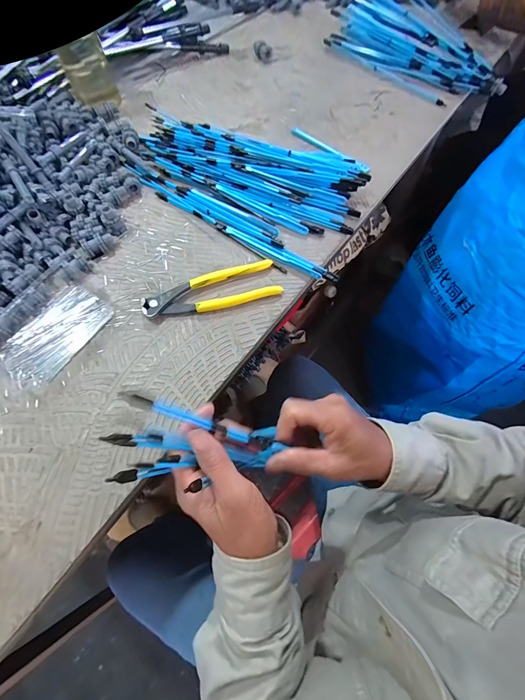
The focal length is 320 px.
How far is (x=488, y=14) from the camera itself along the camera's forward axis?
21.88 inches

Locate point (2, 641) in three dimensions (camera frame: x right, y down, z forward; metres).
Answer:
(-0.219, 0.246, 0.271)

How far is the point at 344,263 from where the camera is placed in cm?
72.3

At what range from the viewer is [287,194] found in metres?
0.43

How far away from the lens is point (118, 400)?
0.36 meters

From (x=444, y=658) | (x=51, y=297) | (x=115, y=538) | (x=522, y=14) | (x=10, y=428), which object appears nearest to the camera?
(x=444, y=658)

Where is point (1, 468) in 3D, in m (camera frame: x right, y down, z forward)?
(-0.264, 0.119, 0.326)

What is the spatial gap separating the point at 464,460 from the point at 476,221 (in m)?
0.49

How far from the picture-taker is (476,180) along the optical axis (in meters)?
0.62

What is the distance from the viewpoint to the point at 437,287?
676mm

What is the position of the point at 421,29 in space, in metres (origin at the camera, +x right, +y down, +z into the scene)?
(0.258, -0.520, 0.524)

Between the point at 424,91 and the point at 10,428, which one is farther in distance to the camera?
the point at 424,91

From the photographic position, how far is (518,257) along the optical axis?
0.52 meters

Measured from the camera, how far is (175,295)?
15.38 inches

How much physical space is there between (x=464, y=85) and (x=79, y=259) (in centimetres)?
65.1

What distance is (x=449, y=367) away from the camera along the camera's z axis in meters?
0.73

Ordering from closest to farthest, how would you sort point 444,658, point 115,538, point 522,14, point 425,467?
point 444,658
point 425,467
point 522,14
point 115,538

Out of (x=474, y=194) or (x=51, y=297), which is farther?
(x=474, y=194)

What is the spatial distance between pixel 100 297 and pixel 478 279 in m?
0.63

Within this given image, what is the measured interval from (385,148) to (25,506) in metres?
0.65

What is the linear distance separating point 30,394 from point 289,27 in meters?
0.78

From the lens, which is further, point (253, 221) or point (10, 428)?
point (253, 221)

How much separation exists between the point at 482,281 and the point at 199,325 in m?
0.52
